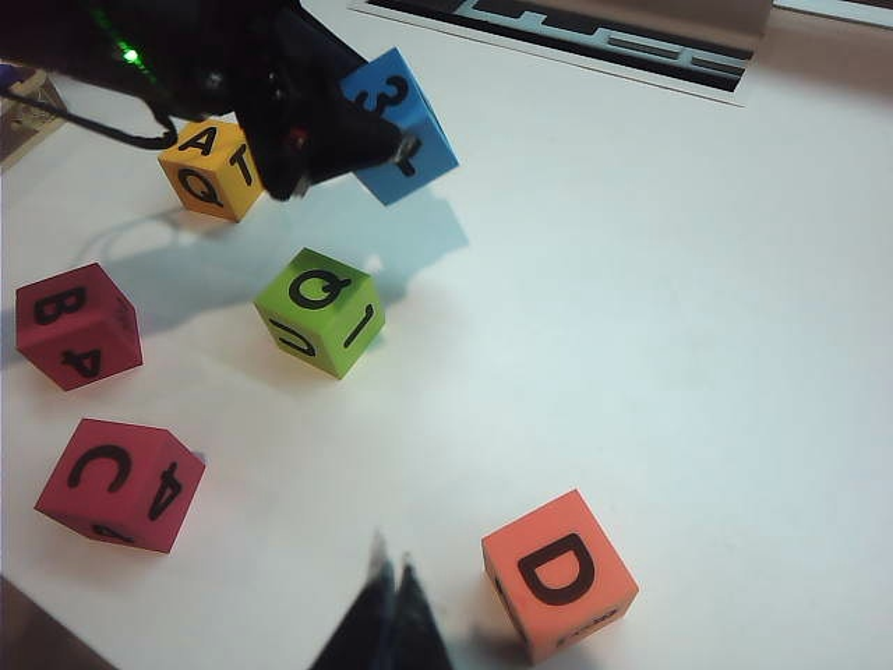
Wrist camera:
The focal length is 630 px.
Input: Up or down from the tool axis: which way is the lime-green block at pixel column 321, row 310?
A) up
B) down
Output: B) down
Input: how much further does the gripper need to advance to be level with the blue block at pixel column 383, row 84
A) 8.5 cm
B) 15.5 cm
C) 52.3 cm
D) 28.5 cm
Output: D) 28.5 cm
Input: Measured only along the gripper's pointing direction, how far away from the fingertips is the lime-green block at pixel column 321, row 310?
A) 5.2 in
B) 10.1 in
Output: B) 10.1 in
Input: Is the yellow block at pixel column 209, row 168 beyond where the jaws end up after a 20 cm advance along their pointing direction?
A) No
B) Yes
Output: B) Yes
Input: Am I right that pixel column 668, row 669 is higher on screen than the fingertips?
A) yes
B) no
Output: B) no
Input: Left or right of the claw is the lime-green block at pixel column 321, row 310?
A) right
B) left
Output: B) left
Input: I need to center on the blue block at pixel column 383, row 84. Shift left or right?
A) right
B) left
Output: B) left
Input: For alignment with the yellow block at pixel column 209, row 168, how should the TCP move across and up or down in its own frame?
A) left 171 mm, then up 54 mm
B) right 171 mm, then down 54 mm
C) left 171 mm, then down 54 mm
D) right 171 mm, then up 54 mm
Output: C) left 171 mm, then down 54 mm
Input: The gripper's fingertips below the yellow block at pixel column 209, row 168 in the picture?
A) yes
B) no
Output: A) yes
